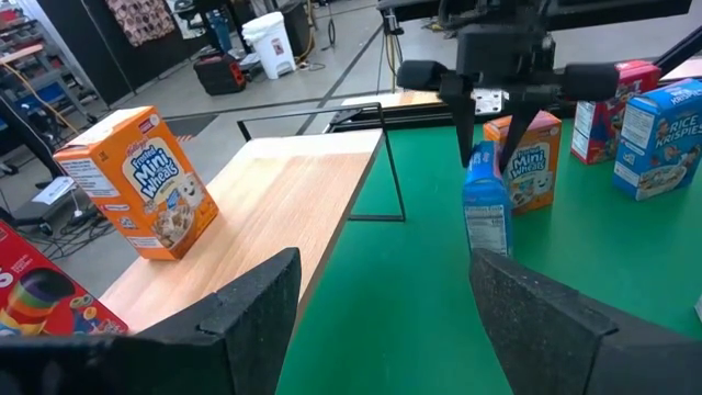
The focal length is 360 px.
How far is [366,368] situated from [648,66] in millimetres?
487

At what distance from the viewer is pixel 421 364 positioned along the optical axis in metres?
0.34

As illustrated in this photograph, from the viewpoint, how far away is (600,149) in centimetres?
48.6

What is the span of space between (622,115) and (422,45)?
12.060 ft

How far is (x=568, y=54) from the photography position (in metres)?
2.69

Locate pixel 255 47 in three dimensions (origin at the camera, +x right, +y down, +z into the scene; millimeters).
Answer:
(-1088, -1685, 3887)

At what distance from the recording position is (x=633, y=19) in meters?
0.80

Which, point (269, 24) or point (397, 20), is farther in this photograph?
point (269, 24)

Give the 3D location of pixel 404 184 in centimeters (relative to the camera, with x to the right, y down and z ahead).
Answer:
(8.0, -2.6, 57.1)

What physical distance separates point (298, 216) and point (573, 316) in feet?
0.93

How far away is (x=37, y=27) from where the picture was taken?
409.0 centimetres

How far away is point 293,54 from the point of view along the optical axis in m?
4.32

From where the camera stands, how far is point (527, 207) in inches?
17.95

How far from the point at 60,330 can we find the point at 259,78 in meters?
4.37

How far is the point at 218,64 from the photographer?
152.78 inches

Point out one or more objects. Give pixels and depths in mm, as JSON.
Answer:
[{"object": "orange box", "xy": [524, 162], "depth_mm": 413}]

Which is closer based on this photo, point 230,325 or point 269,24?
point 230,325

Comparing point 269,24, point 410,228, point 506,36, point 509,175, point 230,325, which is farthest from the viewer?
point 269,24
